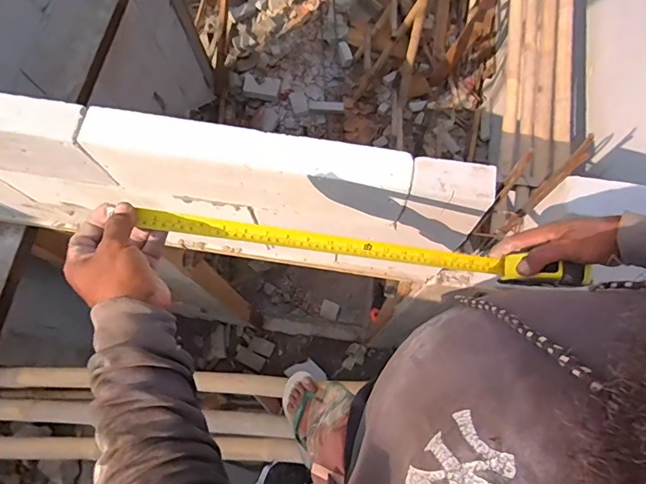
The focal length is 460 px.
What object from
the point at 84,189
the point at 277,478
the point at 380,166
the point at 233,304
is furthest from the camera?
the point at 233,304

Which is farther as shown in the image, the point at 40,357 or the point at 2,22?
the point at 40,357

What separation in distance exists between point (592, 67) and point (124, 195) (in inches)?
84.54

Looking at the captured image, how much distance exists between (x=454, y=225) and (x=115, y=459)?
0.74 m

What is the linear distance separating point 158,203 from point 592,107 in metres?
2.01

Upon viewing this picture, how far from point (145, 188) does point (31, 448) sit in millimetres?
1024

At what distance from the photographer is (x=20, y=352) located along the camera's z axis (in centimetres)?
230.0

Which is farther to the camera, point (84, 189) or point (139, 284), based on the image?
point (84, 189)

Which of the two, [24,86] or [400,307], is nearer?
[400,307]

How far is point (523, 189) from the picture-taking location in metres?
1.68

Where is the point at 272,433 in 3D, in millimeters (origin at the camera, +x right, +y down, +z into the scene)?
(-151, 584, 1407)

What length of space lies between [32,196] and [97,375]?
1012 mm

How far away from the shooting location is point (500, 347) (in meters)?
0.29

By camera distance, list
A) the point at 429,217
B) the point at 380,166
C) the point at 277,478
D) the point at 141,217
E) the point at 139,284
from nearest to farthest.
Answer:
the point at 139,284
the point at 141,217
the point at 380,166
the point at 429,217
the point at 277,478

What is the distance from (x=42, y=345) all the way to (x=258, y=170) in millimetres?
2092

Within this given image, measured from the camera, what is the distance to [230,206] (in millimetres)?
1028

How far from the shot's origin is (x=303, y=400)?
1.40 m

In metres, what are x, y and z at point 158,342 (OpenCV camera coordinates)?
(-0.151, 0.093, 0.431)

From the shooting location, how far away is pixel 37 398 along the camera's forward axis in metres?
1.50

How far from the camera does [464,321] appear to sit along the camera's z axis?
0.39 m

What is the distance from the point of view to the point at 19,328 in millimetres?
2301

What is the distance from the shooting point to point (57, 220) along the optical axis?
138.3 centimetres

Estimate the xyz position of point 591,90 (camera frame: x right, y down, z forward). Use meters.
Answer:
(1.267, -0.714, 2.078)
